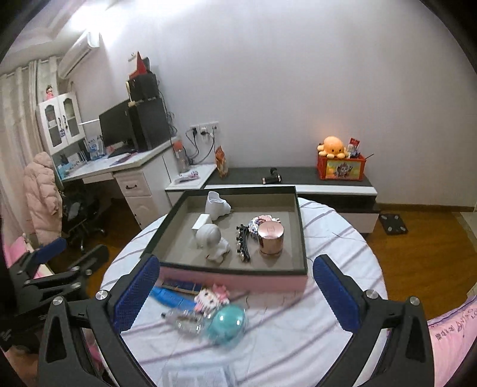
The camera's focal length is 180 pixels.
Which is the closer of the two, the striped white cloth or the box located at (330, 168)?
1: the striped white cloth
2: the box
1
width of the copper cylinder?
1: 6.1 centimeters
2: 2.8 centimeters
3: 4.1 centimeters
3
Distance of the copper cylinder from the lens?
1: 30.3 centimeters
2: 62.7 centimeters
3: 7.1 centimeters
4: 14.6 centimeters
1
